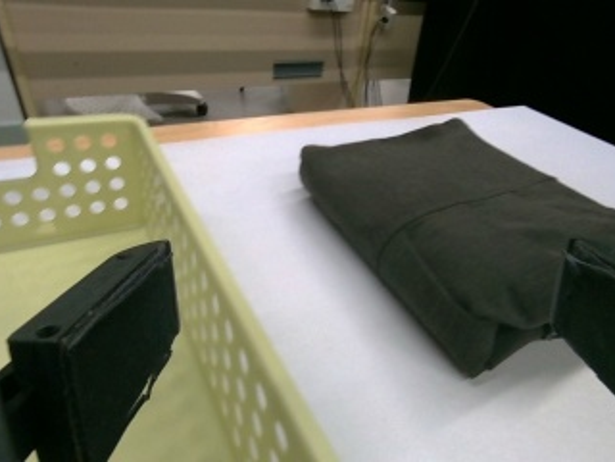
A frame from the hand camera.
Is the point at (360,79) more than 300 cm from where the picture was taken? Reply YES or NO. NO
Depth check: is the point at (560,405) in front of the point at (385,280) from the camera's point of view? Reply YES or NO. YES
Quick check: how far is the point at (385,280) from the point at (166,428), in centimetres? 15.3 cm
i need the depth for the point at (183,337)
Measure in centimetres. 23.6 cm
Can you see whether the point at (166,428) or the point at (448,145) is farther from the camera? The point at (448,145)
How far away from the viewer does the point at (158,276) sit, in centimetres? 8.6 cm
